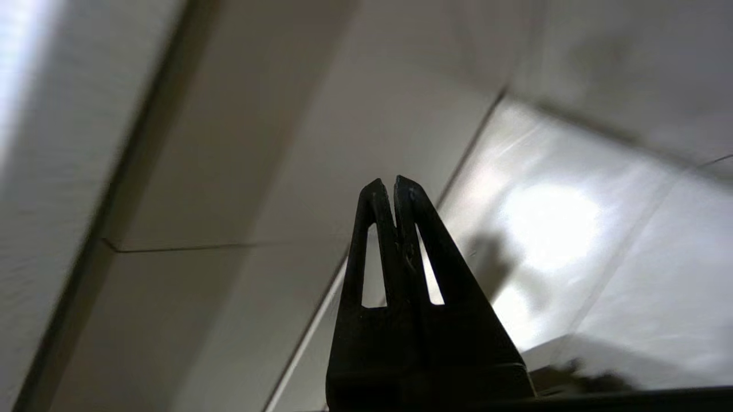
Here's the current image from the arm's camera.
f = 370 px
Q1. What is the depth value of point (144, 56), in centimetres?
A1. ~16.9 centimetres

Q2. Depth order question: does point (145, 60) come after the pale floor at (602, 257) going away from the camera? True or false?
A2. False

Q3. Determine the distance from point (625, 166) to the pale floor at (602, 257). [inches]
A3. ~7.8 inches

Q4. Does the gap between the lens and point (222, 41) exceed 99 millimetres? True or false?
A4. True

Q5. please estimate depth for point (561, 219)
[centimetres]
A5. ~81.5 centimetres

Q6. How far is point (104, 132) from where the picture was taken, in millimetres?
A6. ~173 millimetres

